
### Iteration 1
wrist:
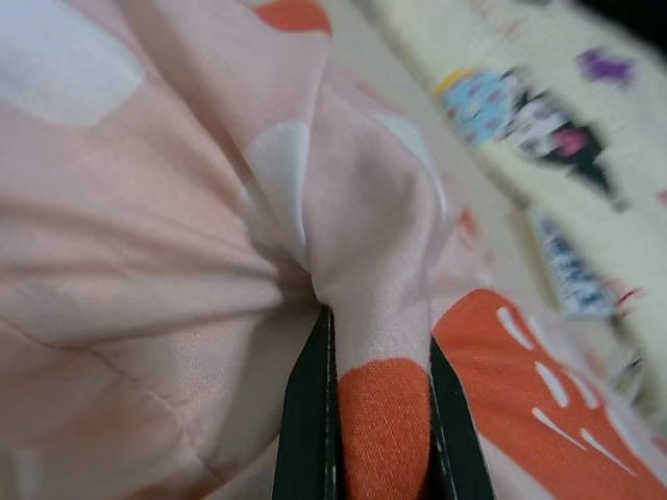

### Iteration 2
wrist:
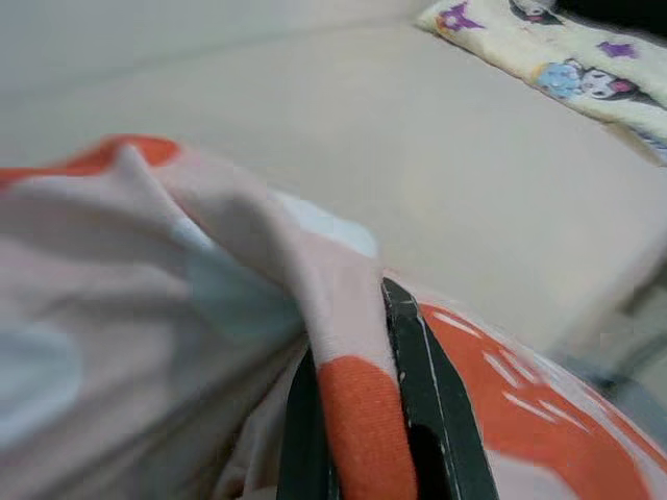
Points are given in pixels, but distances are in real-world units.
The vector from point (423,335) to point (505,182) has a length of 0.82m.
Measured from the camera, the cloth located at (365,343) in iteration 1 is 0.07m away.
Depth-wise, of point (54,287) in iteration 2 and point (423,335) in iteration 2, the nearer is point (423,335) in iteration 2.
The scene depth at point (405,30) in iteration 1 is 0.69m.
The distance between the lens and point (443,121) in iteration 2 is 0.89m.
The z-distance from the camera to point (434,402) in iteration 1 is 0.07m.
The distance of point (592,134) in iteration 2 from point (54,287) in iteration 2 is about 1.07m.
